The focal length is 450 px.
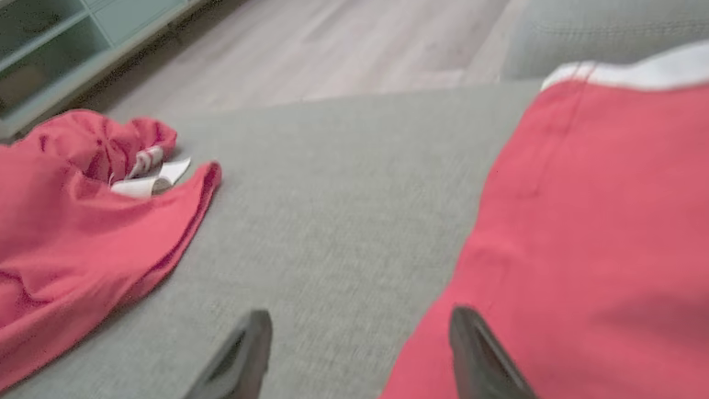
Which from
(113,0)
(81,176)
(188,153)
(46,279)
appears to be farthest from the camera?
(113,0)

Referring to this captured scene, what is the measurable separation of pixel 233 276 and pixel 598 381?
0.535 feet

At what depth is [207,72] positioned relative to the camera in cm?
186.6

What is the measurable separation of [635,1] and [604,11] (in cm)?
2.3

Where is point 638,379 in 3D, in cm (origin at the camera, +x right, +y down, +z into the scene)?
(7.2, 4.5, 10.8)

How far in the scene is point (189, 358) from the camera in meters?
0.18

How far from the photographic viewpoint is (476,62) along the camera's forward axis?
116.6cm

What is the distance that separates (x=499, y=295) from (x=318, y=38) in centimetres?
167.5

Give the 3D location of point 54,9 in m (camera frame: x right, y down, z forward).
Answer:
(-1.175, -0.735, 1.898)

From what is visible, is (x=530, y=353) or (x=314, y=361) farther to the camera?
(x=314, y=361)

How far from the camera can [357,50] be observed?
1496 mm

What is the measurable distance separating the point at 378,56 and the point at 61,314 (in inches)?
50.68

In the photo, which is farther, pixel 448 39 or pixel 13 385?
pixel 448 39

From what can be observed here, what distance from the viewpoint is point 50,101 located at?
176.6cm

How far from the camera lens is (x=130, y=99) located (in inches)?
77.21

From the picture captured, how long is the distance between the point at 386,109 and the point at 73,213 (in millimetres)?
207

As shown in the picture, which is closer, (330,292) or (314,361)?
(314,361)

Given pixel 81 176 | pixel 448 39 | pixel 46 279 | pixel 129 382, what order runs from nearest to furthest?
pixel 129 382 → pixel 46 279 → pixel 81 176 → pixel 448 39

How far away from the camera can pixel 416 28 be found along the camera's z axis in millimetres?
1458

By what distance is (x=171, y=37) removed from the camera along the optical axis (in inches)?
99.46

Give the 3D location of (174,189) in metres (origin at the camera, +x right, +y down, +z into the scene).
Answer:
(-0.117, -0.006, 0.301)

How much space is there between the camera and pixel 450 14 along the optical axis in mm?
1453

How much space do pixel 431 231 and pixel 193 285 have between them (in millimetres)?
121
